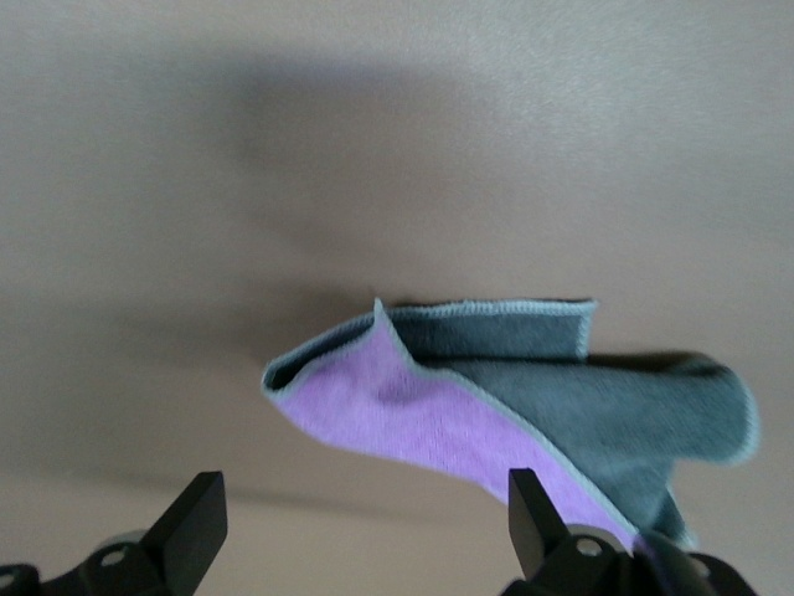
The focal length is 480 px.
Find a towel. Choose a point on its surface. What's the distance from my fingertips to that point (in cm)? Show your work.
Where the fingertips would meet: at (368, 474), depth ~ 16.4 cm
Towel: at (469, 390), depth ~ 21.4 cm
Forward = object depth - fingertip depth = 21.4 - 16.4 = 5.0 cm
Right of the fingertips ~ 4.2 cm
Down from the fingertips ~ -2.0 cm
Total distance = sqrt(forward**2 + right**2 + down**2) = sqrt(5.0**2 + 4.2**2 + (-2.0)**2) = 6.8 cm
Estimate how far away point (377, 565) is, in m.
0.296
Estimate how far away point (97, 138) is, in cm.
20.3
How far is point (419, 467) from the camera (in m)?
0.263
